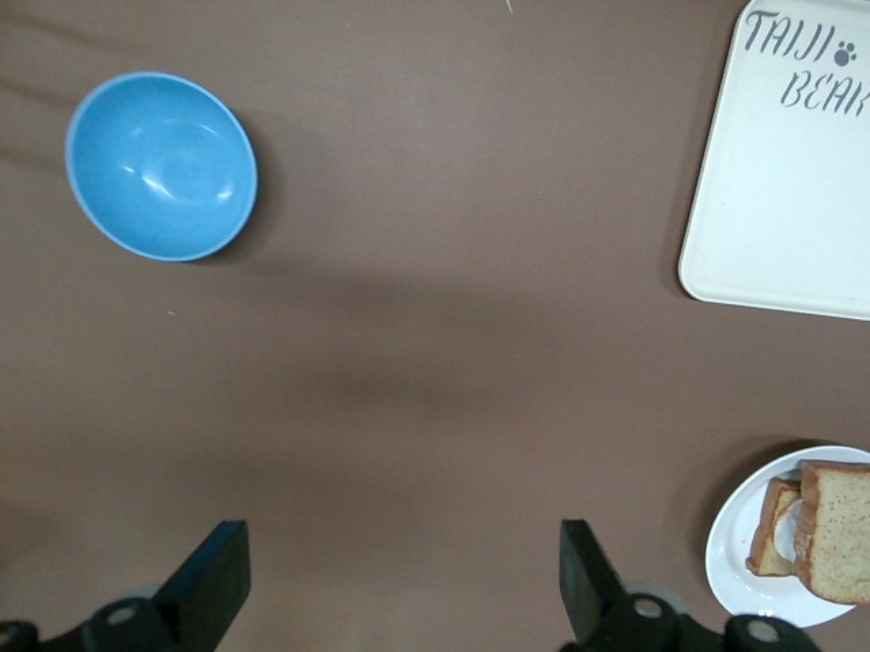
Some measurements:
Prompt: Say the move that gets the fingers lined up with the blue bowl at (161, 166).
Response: Move 0.216 m left and 0.173 m up.

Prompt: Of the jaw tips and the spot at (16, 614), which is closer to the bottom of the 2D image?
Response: The spot at (16, 614) is nearer the bottom of the 2D image than the jaw tips.

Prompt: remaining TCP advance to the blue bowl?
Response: 0.275 m in the pointing direction.

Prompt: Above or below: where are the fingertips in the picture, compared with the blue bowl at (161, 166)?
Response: In the picture, the fingertips are below the blue bowl at (161, 166).

